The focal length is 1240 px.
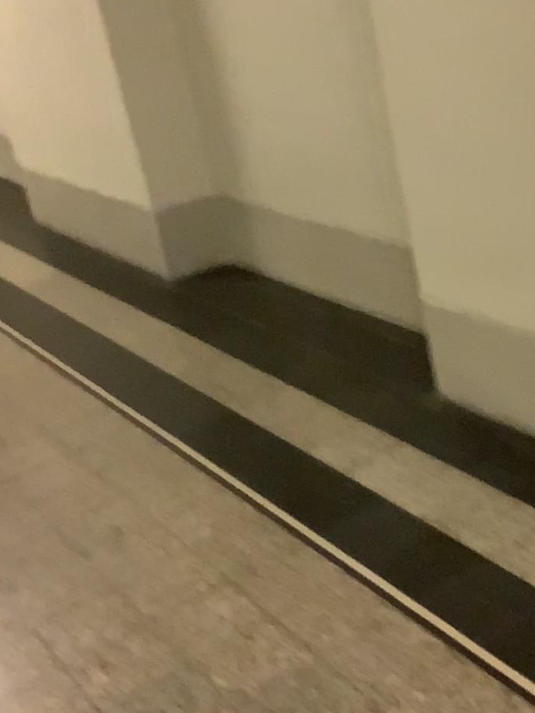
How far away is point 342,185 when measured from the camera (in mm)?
3957

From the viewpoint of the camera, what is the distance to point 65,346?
4486 millimetres

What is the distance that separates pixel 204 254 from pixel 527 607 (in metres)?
2.76

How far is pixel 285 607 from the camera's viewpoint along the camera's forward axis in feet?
8.80

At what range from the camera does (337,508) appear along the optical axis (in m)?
3.02

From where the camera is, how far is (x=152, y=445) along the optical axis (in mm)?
3590

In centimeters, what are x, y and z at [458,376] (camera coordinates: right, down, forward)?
(52, 5, 332)

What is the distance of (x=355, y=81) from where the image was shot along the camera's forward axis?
367 centimetres

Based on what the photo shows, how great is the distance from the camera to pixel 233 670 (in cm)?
252

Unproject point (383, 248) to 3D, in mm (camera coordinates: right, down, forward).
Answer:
(366, -339, 3871)

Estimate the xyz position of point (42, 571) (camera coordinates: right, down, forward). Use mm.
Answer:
(-537, 516, 3047)

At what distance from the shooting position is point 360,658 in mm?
2464

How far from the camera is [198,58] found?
4.68 m
